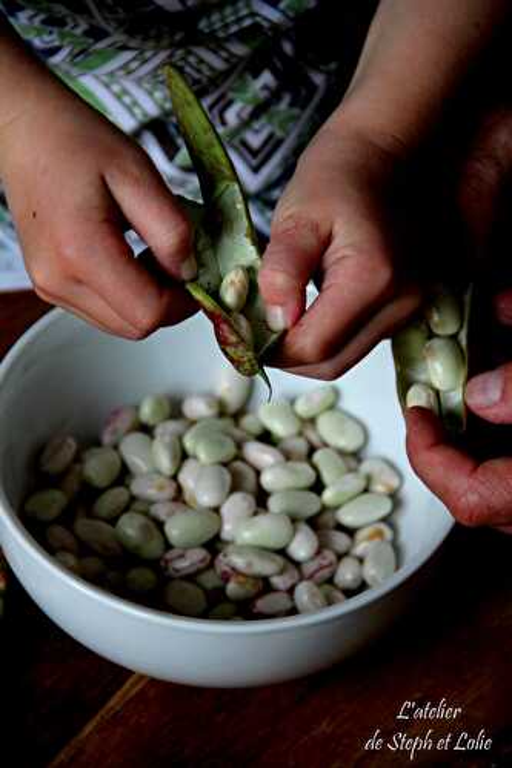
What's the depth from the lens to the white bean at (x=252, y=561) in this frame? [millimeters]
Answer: 543 millimeters
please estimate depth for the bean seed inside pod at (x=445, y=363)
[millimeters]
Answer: 542 millimeters
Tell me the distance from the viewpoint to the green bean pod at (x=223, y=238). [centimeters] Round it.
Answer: 52 centimeters
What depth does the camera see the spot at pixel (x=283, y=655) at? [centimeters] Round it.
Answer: 49 centimeters
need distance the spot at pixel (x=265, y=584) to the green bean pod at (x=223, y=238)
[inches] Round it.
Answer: 5 inches
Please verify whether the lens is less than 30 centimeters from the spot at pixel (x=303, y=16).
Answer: no
